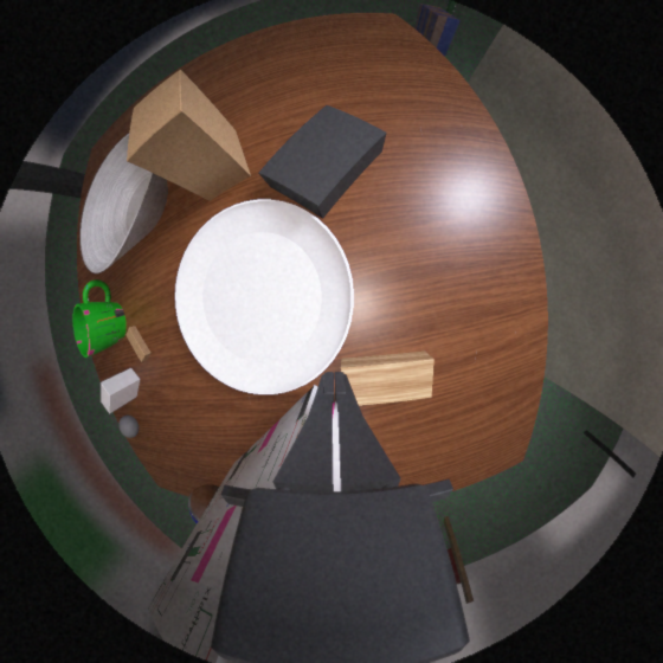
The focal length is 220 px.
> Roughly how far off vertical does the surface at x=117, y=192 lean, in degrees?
36
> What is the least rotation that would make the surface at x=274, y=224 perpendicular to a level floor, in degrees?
67
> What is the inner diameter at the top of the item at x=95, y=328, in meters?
0.069
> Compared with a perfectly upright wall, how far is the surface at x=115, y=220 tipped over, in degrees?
37
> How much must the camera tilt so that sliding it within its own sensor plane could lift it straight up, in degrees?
77
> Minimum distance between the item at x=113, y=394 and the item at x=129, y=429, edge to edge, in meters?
0.051
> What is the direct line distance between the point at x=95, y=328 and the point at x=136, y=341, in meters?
0.069
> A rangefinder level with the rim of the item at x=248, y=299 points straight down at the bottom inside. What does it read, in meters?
0.015
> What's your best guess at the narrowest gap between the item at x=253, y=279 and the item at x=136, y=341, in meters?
0.098
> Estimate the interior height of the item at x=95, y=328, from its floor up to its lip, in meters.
0.071
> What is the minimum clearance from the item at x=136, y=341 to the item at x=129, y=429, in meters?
0.149
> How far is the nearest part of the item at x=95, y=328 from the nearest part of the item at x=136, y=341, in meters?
0.016
